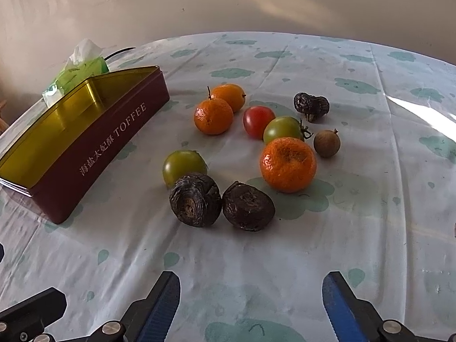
> In actual dimensions, is the orange located at column 288, row 164 or the small brown fruit located at column 326, row 143 shorter in length?
The small brown fruit.
> Is it left or right that the small brown fruit located at column 326, row 143 needs to move in order to be horizontally centred in the image?
Left.
